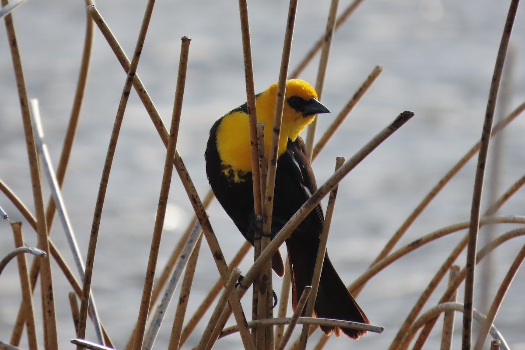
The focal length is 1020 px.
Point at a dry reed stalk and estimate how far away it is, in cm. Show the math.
Pixel: (177, 160)
Edges: (93, 5), (243, 323)
Span in the image = √((243 - 93)² + (323 - 5)²) = 352 px
Actual span ≈ 27.0 cm
Distance from the camera = focal length · actual span / span in the image = 1020 · 27.0 / 352 = 78.2 cm
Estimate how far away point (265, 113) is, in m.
1.050
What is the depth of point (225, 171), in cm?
102.4
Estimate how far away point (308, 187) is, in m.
1.050
